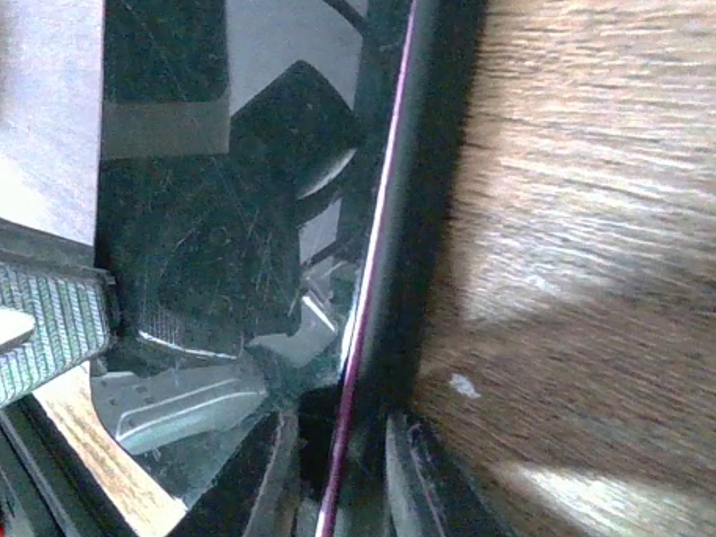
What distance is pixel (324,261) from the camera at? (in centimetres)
8.9 cm
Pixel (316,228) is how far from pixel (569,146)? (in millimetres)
36 mm
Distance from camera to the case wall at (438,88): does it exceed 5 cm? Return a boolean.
true
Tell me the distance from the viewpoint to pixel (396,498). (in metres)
0.083 m
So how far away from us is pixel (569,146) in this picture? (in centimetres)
7.0 cm
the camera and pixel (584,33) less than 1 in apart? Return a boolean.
false
